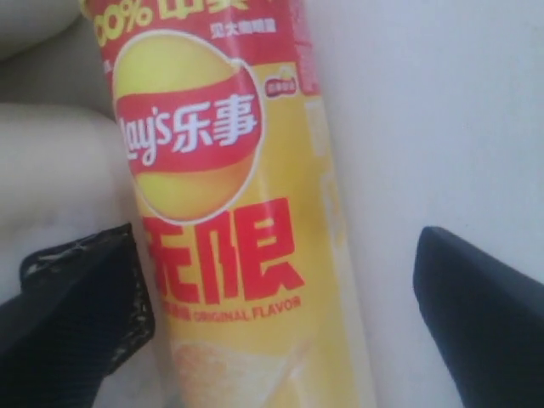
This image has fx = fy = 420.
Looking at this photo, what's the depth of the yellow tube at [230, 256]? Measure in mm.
112 millimeters.
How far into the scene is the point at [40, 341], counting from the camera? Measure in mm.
73 millimeters.
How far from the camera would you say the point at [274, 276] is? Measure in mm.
113 millimeters.
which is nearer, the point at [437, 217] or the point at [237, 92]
The point at [237, 92].
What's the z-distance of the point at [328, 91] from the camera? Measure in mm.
161 millimeters.
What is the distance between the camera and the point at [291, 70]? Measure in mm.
112 millimeters.
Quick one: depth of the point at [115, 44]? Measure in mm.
111 millimeters.
